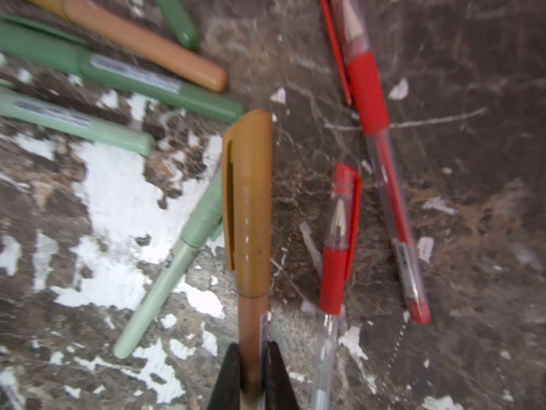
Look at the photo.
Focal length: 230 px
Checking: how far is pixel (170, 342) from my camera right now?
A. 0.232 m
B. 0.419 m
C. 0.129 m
C
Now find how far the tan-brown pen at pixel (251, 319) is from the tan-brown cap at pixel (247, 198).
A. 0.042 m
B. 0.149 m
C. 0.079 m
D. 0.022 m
A
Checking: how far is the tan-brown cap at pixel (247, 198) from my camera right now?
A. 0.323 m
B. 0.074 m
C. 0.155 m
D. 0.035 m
B
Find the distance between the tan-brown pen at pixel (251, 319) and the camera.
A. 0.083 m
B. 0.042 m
A
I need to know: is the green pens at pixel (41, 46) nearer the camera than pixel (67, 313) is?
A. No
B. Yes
B
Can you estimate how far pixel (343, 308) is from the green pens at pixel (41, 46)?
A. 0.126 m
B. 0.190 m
B
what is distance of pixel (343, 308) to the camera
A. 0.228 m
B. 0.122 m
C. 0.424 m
B
